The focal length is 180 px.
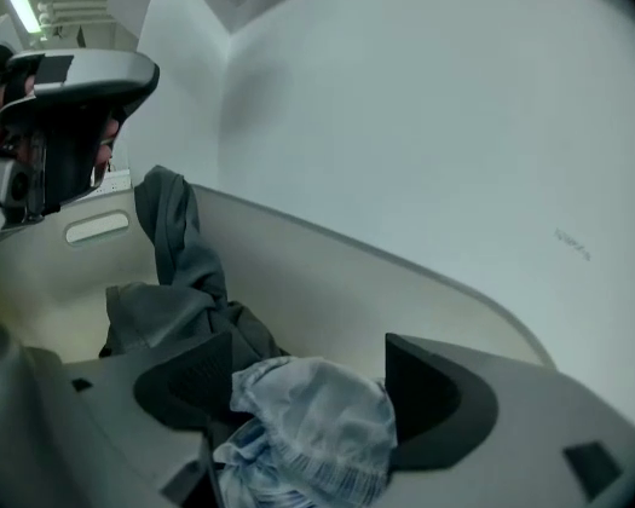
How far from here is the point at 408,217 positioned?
0.186 metres

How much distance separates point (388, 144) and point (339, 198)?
0.085m

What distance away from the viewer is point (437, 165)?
0.497 ft

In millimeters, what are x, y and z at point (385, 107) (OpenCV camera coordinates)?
(73, -152, 154)

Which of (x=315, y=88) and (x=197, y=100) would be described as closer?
(x=315, y=88)

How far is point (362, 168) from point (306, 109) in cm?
10.8

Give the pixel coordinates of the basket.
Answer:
[329, 286]

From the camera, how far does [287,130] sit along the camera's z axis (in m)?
0.220

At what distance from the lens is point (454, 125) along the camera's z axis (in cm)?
12.8

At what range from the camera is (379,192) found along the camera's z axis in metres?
0.194

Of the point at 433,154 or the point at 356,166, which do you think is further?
the point at 356,166

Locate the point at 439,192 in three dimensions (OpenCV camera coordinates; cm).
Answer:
(12.2, -5.9, 16.0)

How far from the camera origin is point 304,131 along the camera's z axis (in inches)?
8.21

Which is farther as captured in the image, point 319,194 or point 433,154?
point 319,194

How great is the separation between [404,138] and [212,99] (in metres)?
0.384

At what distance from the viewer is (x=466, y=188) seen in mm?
144

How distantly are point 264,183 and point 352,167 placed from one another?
15.1 cm

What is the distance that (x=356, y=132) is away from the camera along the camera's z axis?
180 mm
